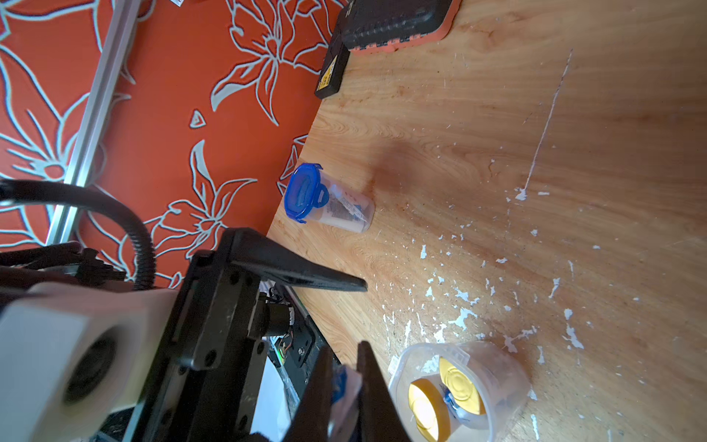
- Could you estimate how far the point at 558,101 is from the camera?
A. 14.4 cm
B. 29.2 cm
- B
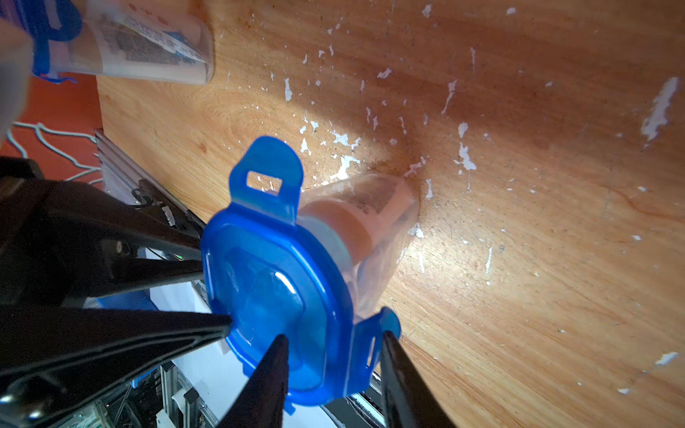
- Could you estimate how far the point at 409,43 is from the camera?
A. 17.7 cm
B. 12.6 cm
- A
